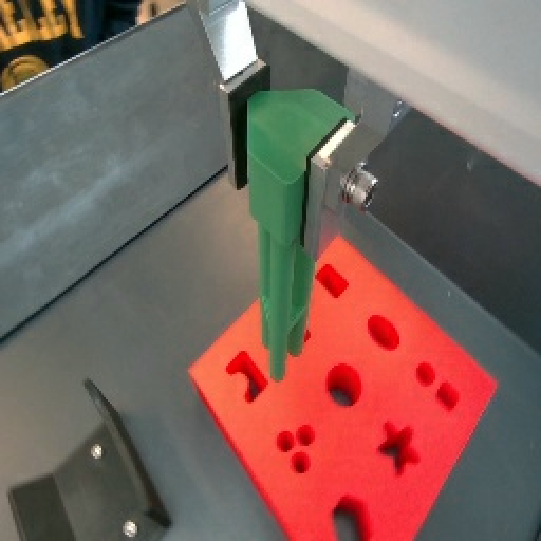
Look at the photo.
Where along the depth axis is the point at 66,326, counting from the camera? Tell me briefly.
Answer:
That's 44.3 centimeters.
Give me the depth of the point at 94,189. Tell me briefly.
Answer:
Roughly 48.3 centimeters from the viewpoint.
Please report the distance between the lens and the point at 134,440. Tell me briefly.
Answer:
Somewhere near 37.1 centimeters.
